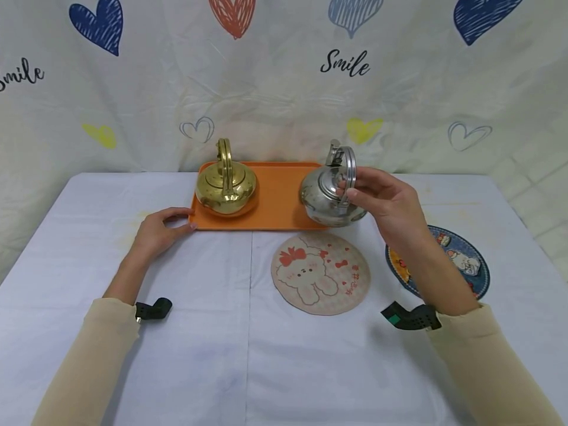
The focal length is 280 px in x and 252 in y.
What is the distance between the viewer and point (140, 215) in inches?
23.29

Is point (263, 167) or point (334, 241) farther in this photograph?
point (263, 167)

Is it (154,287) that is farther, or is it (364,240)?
(364,240)

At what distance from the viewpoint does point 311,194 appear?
1.627ft

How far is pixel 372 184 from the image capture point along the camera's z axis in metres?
0.414

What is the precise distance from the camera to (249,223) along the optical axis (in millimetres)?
576

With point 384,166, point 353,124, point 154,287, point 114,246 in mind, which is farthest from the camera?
point 384,166

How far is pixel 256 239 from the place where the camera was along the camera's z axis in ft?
1.828

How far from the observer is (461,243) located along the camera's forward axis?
1.875 feet

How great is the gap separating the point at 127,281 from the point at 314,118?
1.616 feet

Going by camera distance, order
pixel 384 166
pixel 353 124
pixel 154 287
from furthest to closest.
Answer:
1. pixel 384 166
2. pixel 353 124
3. pixel 154 287

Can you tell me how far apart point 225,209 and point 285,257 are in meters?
0.160

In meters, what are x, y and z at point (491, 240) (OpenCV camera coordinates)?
(0.402, 0.060, 0.578)

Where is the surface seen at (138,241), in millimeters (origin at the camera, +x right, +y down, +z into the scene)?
(-245, 53, 452)

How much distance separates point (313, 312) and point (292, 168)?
36.1cm

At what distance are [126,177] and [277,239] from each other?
0.409 metres

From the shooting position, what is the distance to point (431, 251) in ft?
1.176

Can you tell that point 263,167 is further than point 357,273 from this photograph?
Yes

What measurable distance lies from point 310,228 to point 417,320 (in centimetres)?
26.5

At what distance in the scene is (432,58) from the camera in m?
0.496

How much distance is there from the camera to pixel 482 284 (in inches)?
20.34

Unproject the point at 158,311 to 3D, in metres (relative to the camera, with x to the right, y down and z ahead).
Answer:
(-0.200, 0.174, 0.428)

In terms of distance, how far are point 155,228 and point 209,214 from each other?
0.124 metres
